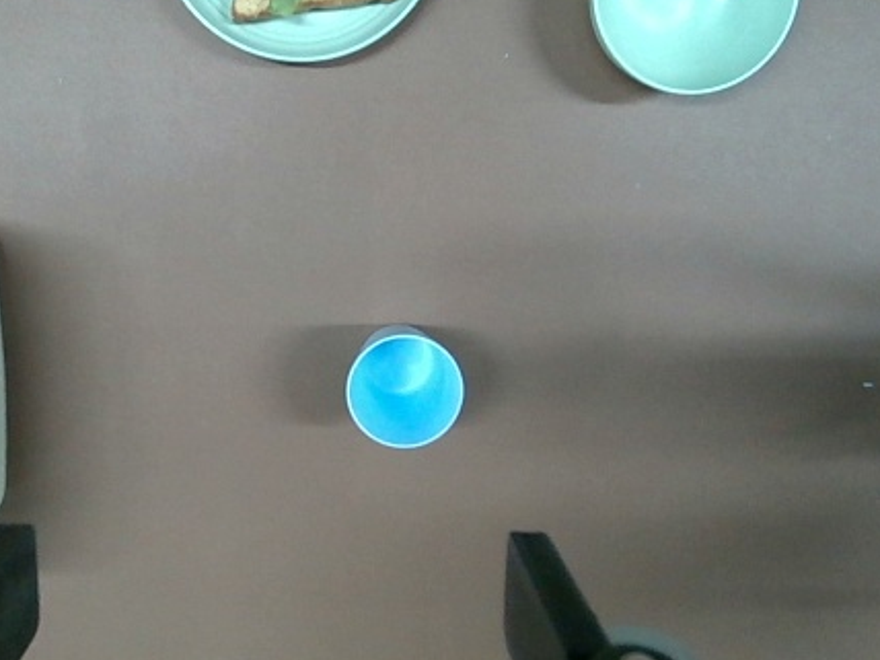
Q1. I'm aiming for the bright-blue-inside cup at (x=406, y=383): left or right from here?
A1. right

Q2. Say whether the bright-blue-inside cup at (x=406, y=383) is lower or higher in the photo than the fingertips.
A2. higher

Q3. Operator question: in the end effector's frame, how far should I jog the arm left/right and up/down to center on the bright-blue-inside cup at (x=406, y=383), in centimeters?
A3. right by 7 cm, down by 6 cm

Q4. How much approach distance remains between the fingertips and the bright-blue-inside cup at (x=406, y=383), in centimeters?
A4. 43 cm

